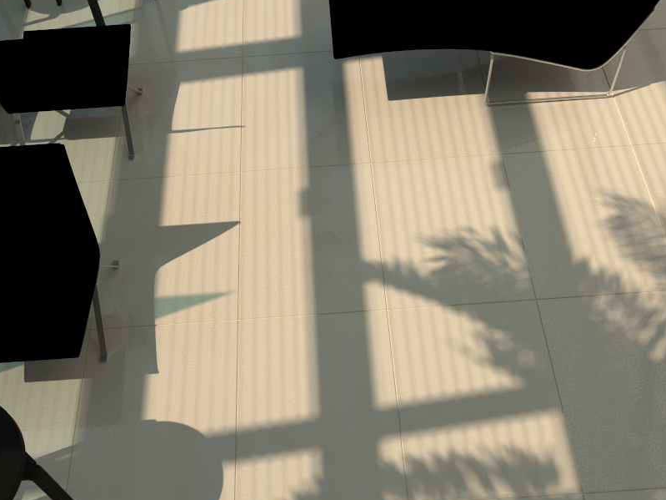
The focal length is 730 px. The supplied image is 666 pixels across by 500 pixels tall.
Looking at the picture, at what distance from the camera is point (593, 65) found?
484 cm

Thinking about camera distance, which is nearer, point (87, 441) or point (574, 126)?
point (87, 441)

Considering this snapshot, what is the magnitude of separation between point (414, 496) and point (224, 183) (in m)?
2.34

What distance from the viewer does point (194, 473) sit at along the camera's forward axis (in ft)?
11.2

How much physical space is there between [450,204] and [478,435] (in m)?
1.54

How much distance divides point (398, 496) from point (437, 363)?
77 centimetres

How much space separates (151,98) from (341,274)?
2.02 meters

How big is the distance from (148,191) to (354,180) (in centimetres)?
128

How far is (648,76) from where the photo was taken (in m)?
5.15

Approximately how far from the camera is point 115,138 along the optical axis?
4982 millimetres

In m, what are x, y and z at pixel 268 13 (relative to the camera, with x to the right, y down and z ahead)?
(-0.47, -1.71, 5.79)

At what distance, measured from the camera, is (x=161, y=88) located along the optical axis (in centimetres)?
529

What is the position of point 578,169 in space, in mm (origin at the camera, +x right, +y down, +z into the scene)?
(1516, -482, 4621)

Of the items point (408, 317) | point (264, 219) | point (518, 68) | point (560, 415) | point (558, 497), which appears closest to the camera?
point (558, 497)

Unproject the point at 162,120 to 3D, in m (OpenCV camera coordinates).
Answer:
(-1.13, -0.84, 5.08)

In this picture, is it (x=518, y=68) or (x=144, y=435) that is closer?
(x=144, y=435)

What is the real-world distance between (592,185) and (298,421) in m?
2.34

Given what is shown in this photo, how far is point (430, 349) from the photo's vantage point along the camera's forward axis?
3.82 metres

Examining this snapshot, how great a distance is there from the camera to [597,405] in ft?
11.7

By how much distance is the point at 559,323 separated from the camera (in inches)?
153

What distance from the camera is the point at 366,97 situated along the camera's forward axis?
5.14 metres

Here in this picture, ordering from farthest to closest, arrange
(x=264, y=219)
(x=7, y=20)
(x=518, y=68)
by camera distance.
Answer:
(x=7, y=20)
(x=518, y=68)
(x=264, y=219)

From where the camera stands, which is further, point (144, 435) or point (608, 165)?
point (608, 165)
